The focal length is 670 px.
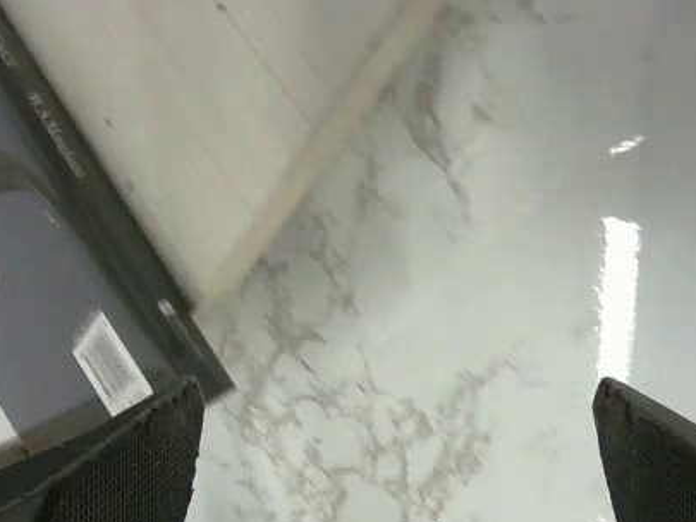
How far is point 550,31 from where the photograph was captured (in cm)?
18.5

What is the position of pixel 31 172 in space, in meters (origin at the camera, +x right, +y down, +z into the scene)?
(-0.102, -0.028, 0.228)

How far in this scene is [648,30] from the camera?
0.168m

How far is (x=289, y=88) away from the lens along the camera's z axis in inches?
6.55

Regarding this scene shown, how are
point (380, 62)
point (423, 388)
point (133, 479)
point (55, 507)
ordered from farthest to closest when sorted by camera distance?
point (423, 388) → point (380, 62) → point (133, 479) → point (55, 507)

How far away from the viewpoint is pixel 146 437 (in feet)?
0.391

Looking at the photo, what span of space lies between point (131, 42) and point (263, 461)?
22.0cm

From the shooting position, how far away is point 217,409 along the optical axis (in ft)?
1.168

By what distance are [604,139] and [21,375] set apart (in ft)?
0.797

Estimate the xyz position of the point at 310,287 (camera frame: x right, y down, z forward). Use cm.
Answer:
(-1.5, 1.1, 28.1)

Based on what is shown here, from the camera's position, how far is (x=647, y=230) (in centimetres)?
18.3

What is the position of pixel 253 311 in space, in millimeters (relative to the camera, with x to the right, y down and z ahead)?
(-43, 23, 310)

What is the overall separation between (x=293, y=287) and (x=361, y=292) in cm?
3.8

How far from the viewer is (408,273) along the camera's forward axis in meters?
0.244

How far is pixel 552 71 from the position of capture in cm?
18.8

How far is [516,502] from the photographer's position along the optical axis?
0.796 feet

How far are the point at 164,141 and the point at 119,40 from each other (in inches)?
1.24

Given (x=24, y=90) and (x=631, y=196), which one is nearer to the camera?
(x=631, y=196)

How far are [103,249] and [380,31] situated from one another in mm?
119

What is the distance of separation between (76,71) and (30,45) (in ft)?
0.086

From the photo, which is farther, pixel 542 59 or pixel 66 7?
pixel 66 7

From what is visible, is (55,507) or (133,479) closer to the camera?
(55,507)

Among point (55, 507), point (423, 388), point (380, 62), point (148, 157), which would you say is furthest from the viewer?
point (423, 388)
